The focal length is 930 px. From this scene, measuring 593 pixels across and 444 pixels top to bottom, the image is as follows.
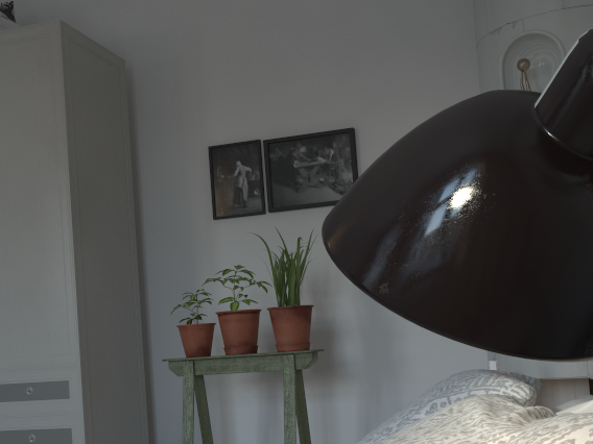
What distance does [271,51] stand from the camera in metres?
4.31

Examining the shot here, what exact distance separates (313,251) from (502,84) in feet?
3.86

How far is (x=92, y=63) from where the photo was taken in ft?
13.2

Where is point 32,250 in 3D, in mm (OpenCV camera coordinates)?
(-1070, 114, 3699)

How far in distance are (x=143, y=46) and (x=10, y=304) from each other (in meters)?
1.48

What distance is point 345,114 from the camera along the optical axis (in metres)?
4.19

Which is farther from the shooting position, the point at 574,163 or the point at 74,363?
the point at 74,363

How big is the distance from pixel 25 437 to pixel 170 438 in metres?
0.81

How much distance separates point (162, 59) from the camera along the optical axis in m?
4.45

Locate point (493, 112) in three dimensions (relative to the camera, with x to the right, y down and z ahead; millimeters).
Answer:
(83, -46, 406)

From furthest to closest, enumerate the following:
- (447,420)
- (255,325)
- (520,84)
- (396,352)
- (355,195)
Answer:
(396,352) → (255,325) → (520,84) → (447,420) → (355,195)

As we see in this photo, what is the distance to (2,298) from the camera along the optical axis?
3.71 m

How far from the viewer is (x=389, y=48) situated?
4175 mm

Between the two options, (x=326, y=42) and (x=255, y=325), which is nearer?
(x=255, y=325)

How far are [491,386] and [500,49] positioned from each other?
7.58 ft

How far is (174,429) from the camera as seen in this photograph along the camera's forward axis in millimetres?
4240

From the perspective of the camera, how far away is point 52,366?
362 centimetres

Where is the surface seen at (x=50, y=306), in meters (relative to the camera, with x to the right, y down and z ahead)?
(-0.99, 0.34, 3.65)

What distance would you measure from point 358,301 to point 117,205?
1.15 m

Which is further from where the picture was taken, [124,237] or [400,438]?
[124,237]

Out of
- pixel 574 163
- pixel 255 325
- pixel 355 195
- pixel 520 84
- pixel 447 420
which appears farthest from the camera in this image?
pixel 255 325

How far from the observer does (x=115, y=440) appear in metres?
3.82

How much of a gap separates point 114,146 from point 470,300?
12.7ft
